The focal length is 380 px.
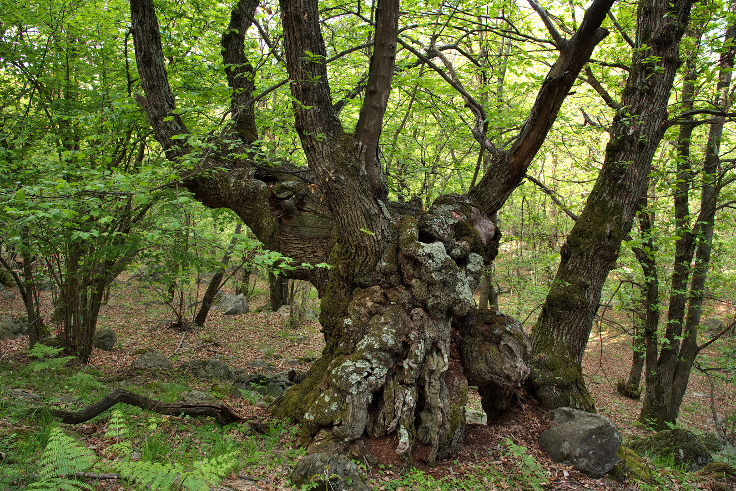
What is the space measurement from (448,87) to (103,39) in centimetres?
563

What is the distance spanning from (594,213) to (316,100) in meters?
3.79

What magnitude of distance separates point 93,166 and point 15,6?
2.47 meters

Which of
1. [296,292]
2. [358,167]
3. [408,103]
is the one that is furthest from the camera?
[296,292]

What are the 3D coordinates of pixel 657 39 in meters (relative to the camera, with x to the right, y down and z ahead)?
(3.64, -2.59, 4.83)

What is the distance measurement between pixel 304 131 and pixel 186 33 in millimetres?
3993

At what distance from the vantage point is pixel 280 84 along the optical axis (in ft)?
12.6

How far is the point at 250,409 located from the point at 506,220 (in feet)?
29.8

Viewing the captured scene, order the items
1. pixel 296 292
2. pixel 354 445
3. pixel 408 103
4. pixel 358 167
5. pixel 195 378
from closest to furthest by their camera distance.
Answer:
pixel 354 445 → pixel 358 167 → pixel 195 378 → pixel 408 103 → pixel 296 292

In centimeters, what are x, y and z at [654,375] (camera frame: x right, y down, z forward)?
(554, 252, 745)

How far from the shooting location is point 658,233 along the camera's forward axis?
23.3 feet

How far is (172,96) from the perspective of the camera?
4930 mm

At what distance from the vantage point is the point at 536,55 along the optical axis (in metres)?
6.71

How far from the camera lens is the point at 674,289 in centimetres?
714

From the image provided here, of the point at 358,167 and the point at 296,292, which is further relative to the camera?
the point at 296,292

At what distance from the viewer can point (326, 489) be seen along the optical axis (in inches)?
107

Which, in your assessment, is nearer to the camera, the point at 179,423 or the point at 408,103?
the point at 179,423

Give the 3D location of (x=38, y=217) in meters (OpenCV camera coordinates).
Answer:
(-2.76, -0.23, 3.22)

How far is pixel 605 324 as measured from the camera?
17.4 m

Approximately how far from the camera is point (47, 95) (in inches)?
232

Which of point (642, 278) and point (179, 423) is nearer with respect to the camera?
point (179, 423)

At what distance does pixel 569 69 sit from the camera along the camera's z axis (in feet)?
13.2

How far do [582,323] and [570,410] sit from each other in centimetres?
116
